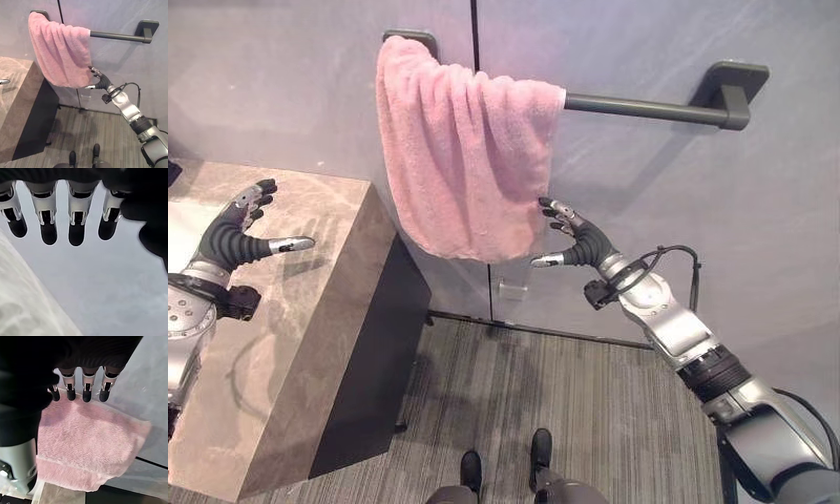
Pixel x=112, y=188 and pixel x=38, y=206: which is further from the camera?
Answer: Pixel x=38, y=206.
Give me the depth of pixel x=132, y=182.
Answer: 6.1 cm.
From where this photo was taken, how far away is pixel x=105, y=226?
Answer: 17.0 cm.
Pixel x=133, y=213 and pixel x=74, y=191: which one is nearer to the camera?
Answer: Pixel x=133, y=213.
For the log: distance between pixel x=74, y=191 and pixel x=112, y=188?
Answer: 7.0 cm.
